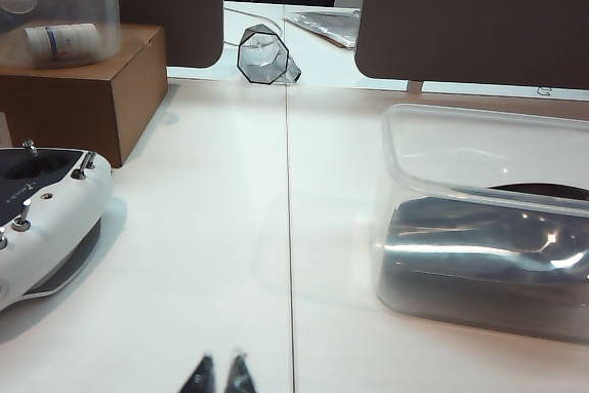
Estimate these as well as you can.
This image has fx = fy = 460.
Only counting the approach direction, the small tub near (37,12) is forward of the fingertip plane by thirty-six centimetres.
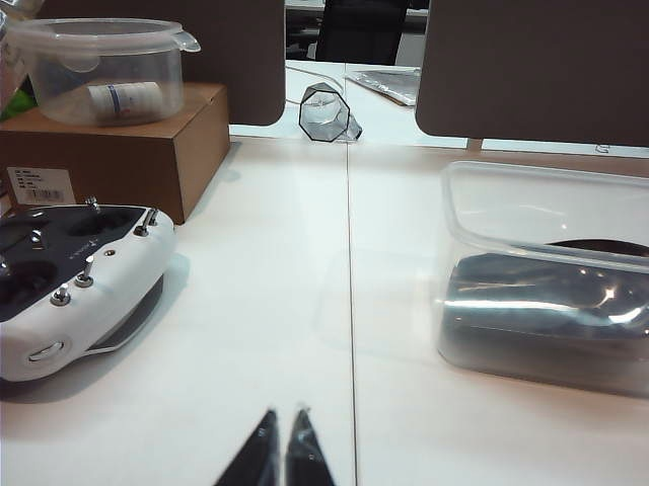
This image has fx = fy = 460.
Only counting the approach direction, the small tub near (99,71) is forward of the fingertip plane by thirty-six centimetres.
